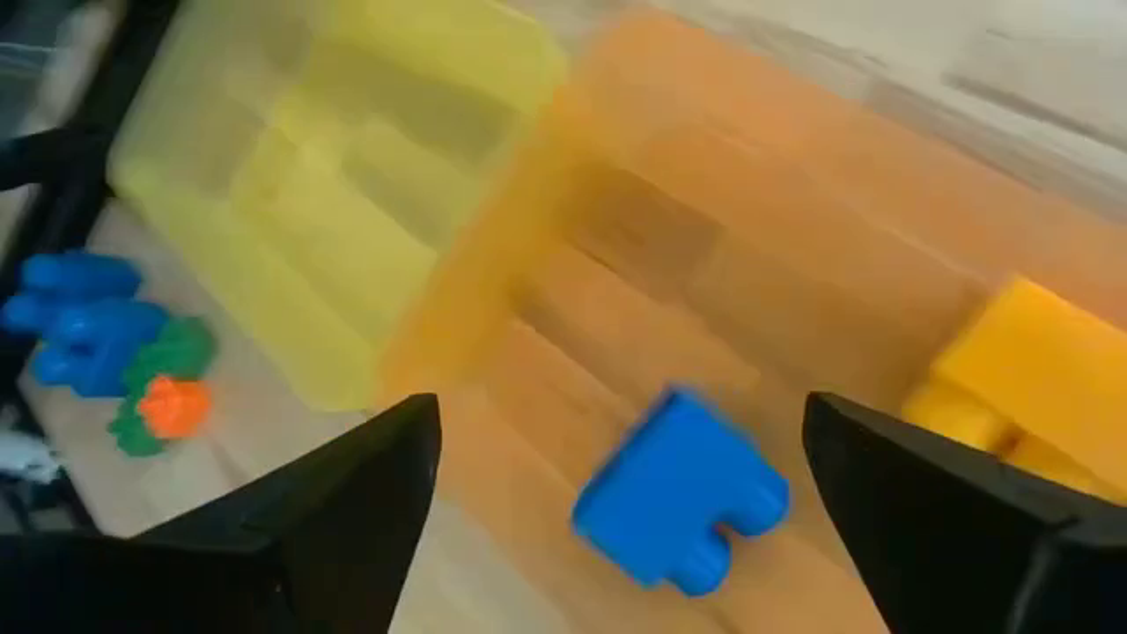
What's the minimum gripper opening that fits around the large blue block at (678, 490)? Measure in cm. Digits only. 6.4
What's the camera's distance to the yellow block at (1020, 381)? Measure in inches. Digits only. 6.7
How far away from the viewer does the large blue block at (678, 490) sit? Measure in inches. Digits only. 7.9
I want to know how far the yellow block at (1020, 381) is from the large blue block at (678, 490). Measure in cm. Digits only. 11.0
